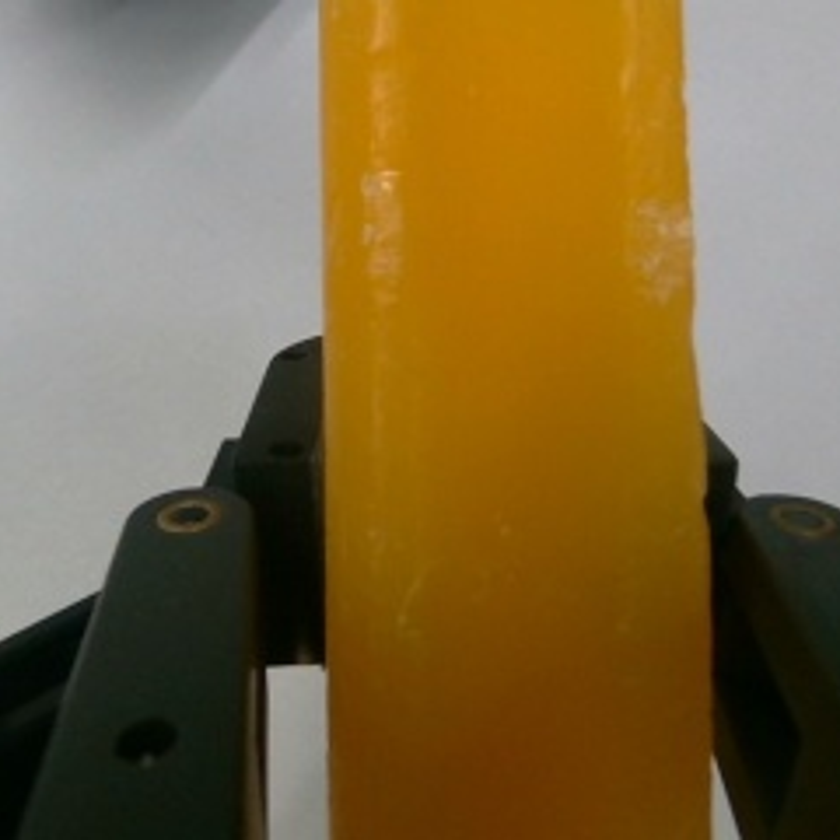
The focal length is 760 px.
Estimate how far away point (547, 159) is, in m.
0.073
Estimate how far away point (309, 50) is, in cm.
21.2
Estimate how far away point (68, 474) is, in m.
0.195
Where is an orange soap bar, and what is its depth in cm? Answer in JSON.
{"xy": [519, 603], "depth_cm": 7.0}
